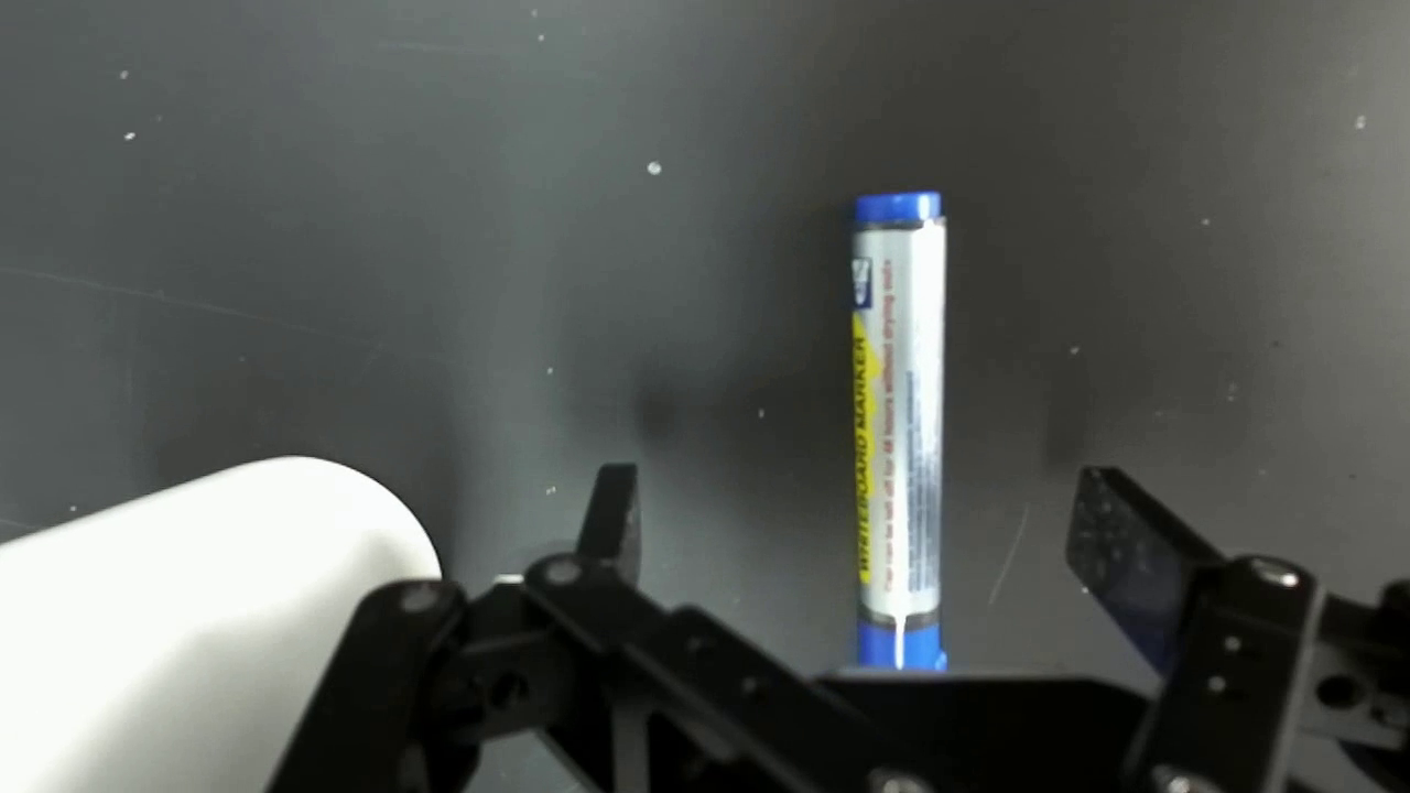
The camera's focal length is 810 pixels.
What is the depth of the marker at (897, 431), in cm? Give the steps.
Real size ≈ 1.8 cm
Endpoints: (855, 431), (943, 431)
Size in pixels = 943 − 855 = 88 px
Distance = focal length × real size ÷ size in pixels = 810 × 1.8 ÷ 88 = 16.6 cm
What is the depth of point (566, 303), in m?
0.185
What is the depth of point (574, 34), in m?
0.173
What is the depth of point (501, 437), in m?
0.193
